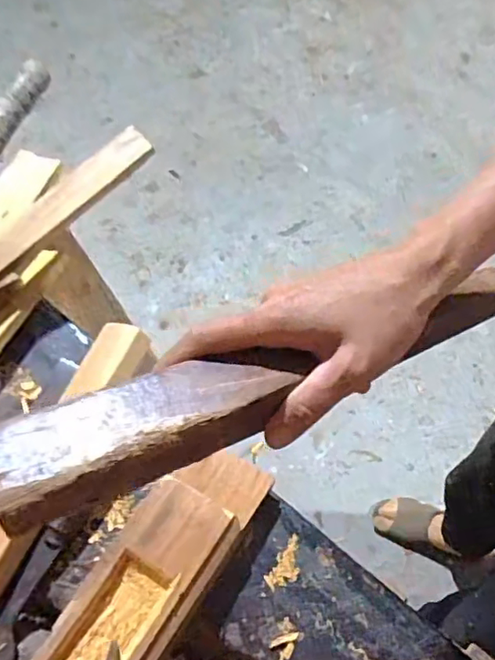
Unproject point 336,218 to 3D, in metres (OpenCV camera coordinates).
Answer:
(0.228, -0.253, 1.514)

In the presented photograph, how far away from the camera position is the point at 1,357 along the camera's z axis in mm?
621

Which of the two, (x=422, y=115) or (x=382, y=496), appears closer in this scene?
(x=382, y=496)

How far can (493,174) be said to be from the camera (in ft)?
1.074

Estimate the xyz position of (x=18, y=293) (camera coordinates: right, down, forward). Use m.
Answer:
(-0.230, -0.027, 0.645)

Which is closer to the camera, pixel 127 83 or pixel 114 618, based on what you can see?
pixel 114 618

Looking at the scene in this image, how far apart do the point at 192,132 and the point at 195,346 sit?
4.633ft

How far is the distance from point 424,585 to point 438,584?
2.8cm

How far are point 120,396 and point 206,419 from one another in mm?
44

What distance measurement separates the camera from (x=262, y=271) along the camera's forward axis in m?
1.469

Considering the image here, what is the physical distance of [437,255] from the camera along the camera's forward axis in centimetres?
31.2

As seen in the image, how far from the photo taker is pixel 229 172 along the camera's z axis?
158.4 cm

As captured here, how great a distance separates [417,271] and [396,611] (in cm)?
33.9

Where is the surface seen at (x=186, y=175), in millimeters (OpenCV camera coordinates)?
(-139, -359, 1593)

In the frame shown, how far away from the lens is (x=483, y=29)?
1.779 metres

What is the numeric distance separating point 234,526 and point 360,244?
110.6 centimetres

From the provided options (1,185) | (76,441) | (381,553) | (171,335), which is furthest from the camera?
(171,335)

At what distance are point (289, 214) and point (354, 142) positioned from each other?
11.14 inches

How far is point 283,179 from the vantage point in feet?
5.171

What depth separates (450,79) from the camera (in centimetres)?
169.9

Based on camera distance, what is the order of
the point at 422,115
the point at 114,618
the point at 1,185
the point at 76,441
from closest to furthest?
the point at 76,441
the point at 114,618
the point at 1,185
the point at 422,115

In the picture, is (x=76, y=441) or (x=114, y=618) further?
(x=114, y=618)

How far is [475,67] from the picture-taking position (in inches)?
67.47
